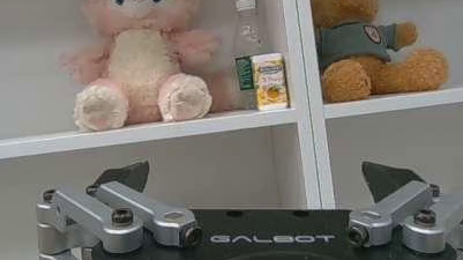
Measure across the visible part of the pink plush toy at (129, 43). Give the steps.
Real span ≈ 19.8 cm
Edge pixels: (86, 49), (211, 34)
Apparent span = √((211 − 86)² + (49 − 34)²) = 126 px
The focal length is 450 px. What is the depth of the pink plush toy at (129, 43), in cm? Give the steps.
Distance from the camera = focal length × real span / apparent span = 450 × 19.8 / 126 = 70.7 cm
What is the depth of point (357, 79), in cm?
63.3
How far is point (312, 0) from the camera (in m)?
0.798
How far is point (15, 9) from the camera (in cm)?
81.1
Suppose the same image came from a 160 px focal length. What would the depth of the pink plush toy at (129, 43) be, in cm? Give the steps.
Distance from the camera = focal length × real span / apparent span = 160 × 19.8 / 126 = 25.1 cm
